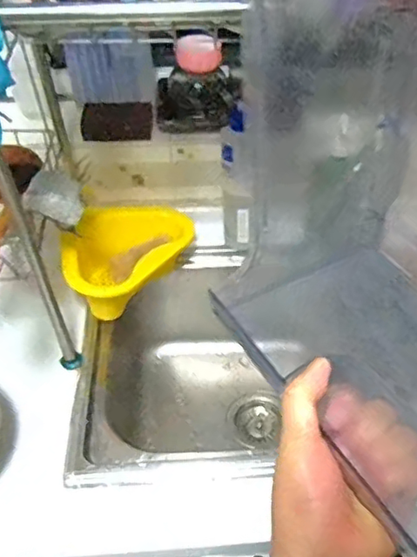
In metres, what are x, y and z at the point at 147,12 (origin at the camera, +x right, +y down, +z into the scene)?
(-0.048, -0.214, 0.517)

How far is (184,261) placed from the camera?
3.227 feet

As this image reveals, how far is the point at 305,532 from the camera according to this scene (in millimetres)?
294

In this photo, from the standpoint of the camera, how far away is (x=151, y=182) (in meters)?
0.980

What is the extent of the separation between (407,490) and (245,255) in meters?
0.712

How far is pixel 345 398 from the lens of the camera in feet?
1.129

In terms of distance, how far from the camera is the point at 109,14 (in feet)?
1.702

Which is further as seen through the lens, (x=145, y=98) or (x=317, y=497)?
(x=145, y=98)

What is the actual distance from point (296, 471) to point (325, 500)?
2.2 centimetres

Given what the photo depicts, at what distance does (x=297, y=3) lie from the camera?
30.9cm

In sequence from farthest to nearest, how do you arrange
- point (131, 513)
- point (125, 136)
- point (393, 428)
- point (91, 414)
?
point (125, 136) → point (91, 414) → point (131, 513) → point (393, 428)

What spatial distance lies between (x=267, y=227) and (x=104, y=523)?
538mm

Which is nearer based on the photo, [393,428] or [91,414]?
[393,428]

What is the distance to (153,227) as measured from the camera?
0.922 m

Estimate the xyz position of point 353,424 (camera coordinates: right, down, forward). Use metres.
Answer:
(0.085, 0.085, 0.331)

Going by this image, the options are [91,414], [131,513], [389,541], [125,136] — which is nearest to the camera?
[389,541]

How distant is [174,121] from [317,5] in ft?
2.083

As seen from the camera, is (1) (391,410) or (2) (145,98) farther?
(2) (145,98)

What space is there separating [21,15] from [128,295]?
41.6 centimetres

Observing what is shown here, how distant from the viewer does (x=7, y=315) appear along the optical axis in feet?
2.906

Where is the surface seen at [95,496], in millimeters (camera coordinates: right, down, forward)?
(-133, 256, 676)

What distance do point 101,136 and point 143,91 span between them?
0.124 metres

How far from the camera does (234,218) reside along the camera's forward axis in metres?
0.986
